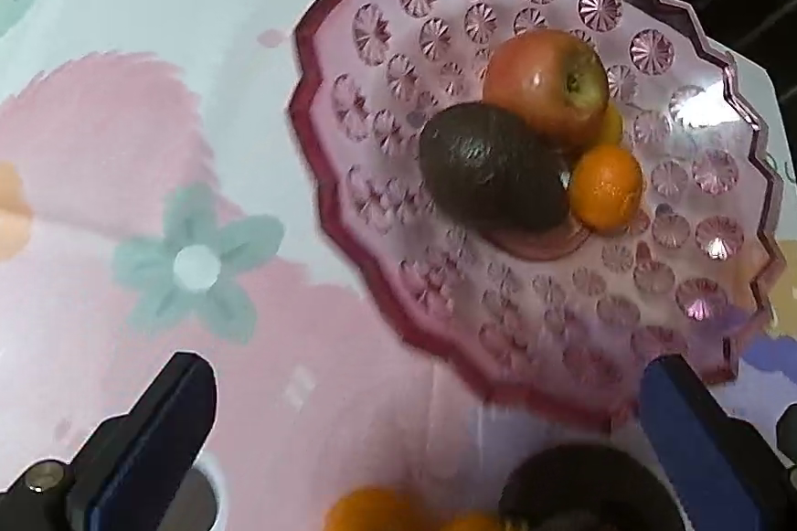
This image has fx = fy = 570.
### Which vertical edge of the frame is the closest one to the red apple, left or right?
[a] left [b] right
b

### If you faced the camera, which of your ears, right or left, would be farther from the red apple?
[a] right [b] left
a

